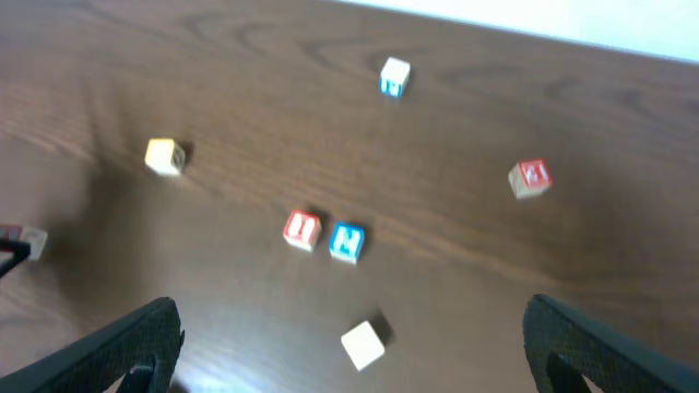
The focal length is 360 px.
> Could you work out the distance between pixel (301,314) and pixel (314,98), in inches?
Somewhere around 10.7 inches.
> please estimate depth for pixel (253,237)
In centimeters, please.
40.2 centimeters from the camera.
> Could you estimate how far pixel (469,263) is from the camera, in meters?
I'd estimate 0.379 meters.
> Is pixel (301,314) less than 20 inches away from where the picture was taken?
Yes.
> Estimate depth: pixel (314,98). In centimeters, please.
47.0 centimeters.
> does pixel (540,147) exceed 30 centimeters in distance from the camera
Yes.
